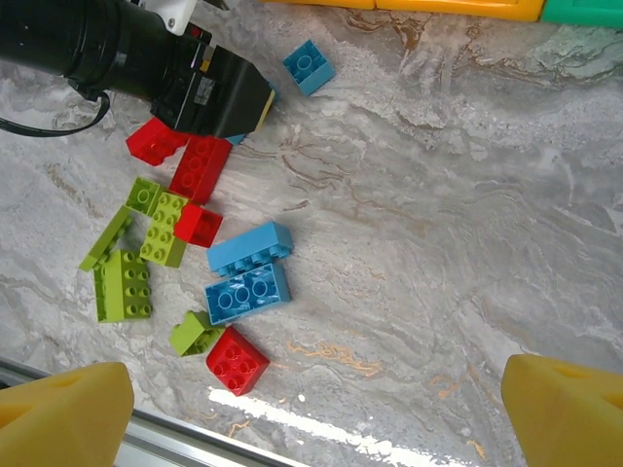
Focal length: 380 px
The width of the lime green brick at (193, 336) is 35 millimetres.
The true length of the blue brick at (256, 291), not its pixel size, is 68 millimetres.
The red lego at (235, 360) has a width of 44 millimetres.
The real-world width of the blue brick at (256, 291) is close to 32 millimetres.
